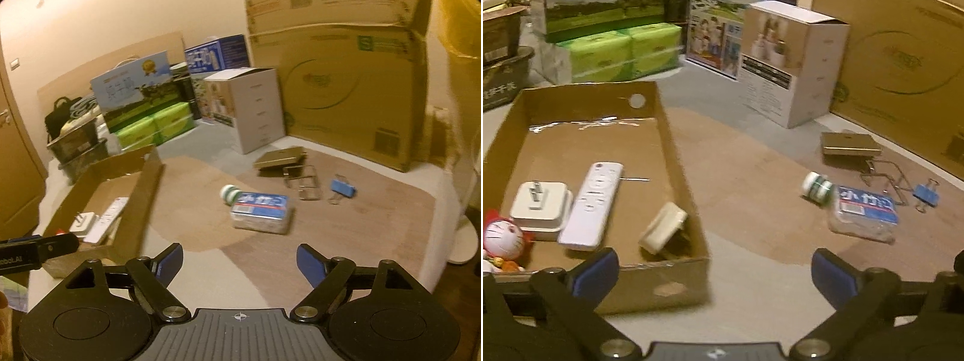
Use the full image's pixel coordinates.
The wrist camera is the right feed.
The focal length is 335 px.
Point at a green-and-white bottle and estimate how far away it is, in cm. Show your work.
Pixel: (817, 188)
Opposite edges: (812, 202), (822, 175)
Apparent size = sqrt((822 - 812)^2 + (202 - 175)^2) = 29 px
Real size: about 3.6 cm
Depth = focal length * real size / apparent size = 335 * 3.6 / 29 = 41.6 cm
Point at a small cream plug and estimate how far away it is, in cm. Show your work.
Pixel: (662, 230)
Opposite edges: (646, 250), (679, 207)
Apparent size = sqrt((679 - 646)^2 + (250 - 207)^2) = 54 px
Real size: about 4.9 cm
Depth = focal length * real size / apparent size = 335 * 4.9 / 54 = 30.4 cm
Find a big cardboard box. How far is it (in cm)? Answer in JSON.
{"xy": [922, 40], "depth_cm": 44.3}
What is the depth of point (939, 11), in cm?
40.0
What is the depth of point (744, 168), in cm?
44.7
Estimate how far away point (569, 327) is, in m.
0.07
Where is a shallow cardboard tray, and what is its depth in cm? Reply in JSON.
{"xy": [676, 286], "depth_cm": 25.0}
